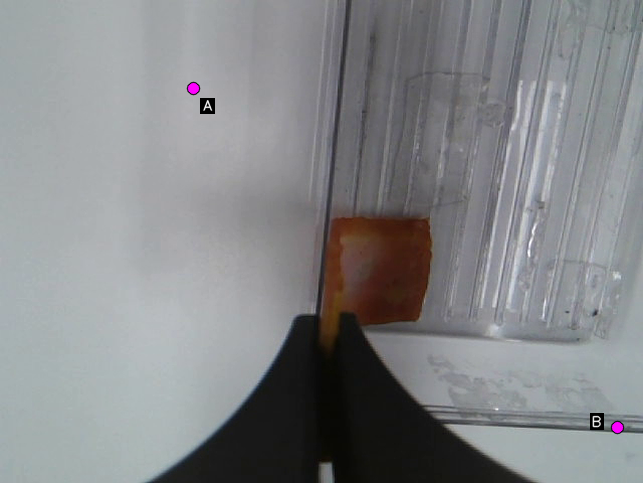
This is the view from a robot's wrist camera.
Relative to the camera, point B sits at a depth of 228 millimeters.
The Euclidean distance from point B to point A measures 193 millimeters.
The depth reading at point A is 188 millimeters.
